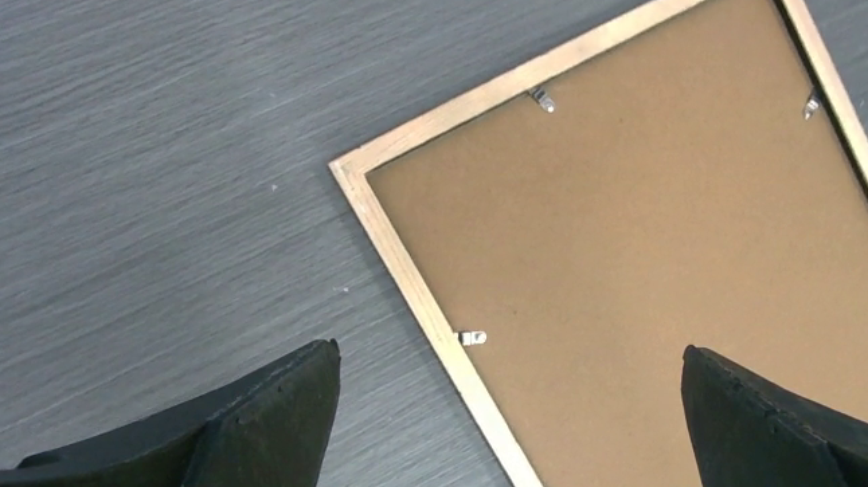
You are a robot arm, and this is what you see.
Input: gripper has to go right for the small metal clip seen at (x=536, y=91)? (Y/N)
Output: Y
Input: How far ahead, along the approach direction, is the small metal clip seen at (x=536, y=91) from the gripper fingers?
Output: 24.5 cm
